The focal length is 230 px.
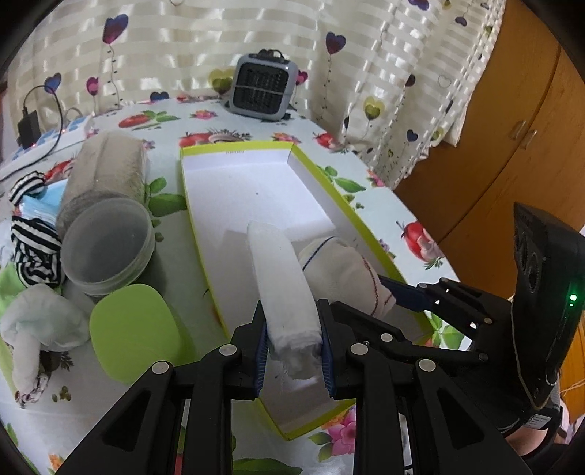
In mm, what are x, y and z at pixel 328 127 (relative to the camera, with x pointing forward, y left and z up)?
(553, -101, 335)

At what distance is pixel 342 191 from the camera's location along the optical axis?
0.300 m

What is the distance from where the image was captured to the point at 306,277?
5.98 inches

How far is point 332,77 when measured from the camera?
0.443 m

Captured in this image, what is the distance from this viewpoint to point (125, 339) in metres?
0.077

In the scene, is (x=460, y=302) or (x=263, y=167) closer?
(x=460, y=302)

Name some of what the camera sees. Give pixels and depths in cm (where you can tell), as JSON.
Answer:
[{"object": "grey towel roll", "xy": [108, 172], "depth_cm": 13.0}, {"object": "crumpled white cloth", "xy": [44, 322]}, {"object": "long white cloth roll", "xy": [282, 289], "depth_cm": 11.3}, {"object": "clear round tub", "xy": [108, 249]}, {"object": "green lid", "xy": [134, 333], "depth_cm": 8.0}]

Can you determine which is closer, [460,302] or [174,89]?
[460,302]

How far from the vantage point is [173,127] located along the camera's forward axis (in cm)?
30.5

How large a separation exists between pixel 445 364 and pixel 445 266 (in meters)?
0.229

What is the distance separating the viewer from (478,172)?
614 millimetres

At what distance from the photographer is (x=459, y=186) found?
70.0 cm

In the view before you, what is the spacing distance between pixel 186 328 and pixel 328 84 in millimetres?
605

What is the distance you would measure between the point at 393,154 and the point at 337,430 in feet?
3.065

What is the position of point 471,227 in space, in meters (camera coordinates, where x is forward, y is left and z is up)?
(0.697, -0.725, 0.084)

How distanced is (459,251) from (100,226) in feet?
3.481

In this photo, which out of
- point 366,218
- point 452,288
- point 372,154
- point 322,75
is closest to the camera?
point 452,288

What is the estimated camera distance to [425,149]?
72.8 cm
